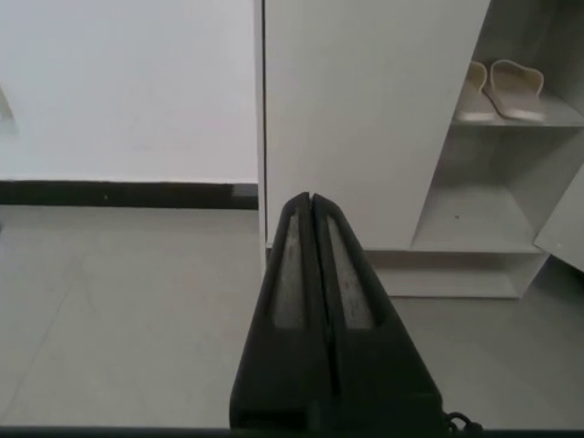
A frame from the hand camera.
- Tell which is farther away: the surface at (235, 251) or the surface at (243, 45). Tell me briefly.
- Probably the surface at (235, 251).
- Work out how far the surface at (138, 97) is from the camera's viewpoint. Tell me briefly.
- The depth is 71.7 cm.
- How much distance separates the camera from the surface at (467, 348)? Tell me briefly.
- That's 65.9 cm.
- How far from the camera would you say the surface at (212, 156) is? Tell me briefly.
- The surface at (212, 156) sits about 79.8 cm away.
